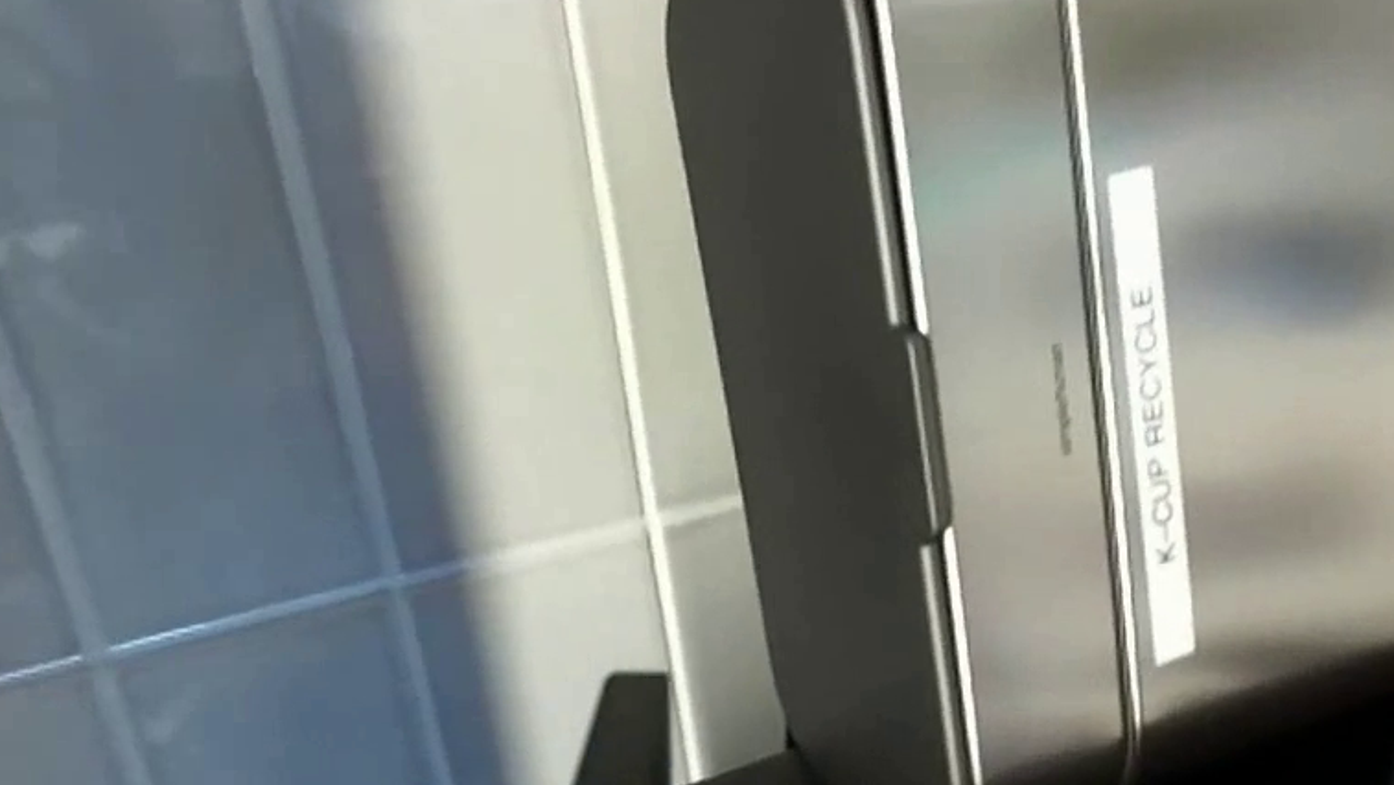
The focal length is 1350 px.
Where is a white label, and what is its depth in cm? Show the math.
Pixel: (1144, 345)
Edges: (1125, 170), (1172, 661)
Apparent size = sqrt((1172 - 1125)^2 + (661 - 170)^2) = 493 px
Real size: about 12.2 cm
Distance from the camera = focal length * real size / apparent size = 1350 * 12.2 / 493 = 33.4 cm
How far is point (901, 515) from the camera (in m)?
0.319
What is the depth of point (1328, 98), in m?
0.327
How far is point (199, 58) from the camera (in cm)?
43.8
